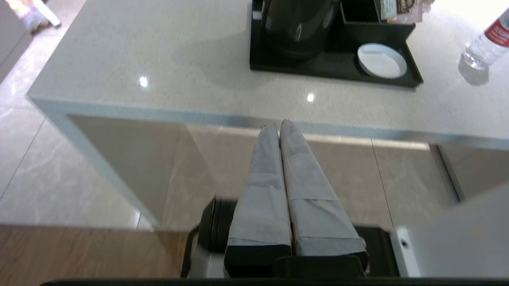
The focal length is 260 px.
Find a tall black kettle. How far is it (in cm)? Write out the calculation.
Location: (296, 19)
Opposite edges: (261, 29), (329, 29)
Apparent size = 329 - 261 = 68 px
True size: about 12.7 cm
Depth = focal length * true size / apparent size = 260 * 12.7 / 68 = 48.6 cm
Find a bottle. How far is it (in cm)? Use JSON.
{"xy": [488, 47], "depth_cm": 55.1}
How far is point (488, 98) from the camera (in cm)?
55.2
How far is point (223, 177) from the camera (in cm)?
134.6
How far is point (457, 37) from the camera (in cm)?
65.5
